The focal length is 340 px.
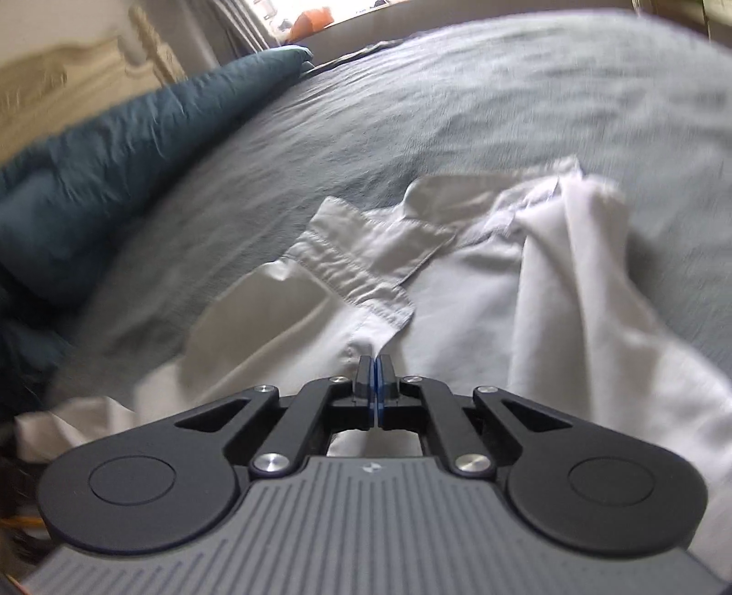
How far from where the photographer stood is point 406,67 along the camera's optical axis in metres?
0.624

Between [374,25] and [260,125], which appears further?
[374,25]

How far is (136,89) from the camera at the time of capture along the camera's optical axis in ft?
3.517

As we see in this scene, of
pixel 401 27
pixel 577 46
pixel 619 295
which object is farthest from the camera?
pixel 401 27

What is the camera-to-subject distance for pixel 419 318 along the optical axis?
0.701 ft

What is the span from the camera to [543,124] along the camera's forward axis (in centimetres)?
30.5

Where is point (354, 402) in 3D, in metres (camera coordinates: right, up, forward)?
(-0.005, -0.034, 0.095)

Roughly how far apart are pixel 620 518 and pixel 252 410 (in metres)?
0.080

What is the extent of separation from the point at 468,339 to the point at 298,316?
119 mm

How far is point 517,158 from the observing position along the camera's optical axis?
0.284 m

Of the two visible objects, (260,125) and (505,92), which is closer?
(505,92)

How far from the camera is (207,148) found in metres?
0.791

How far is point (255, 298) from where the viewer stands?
0.814 ft

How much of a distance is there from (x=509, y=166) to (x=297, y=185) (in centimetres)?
25.9

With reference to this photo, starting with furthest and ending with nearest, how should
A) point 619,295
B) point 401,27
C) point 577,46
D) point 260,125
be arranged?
point 401,27, point 260,125, point 577,46, point 619,295

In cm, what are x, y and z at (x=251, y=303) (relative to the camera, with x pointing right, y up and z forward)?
(-9.1, -1.5, 24.8)

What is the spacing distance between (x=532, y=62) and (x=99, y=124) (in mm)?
989

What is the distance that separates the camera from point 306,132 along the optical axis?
1.809 ft

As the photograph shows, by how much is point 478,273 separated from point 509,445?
0.536 feet

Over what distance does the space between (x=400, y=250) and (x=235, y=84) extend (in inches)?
35.32

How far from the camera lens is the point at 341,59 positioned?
1.024 m

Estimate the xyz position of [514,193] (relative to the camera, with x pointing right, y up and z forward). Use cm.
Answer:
(11.5, 7.3, 25.3)

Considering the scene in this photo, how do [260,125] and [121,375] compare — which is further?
[260,125]
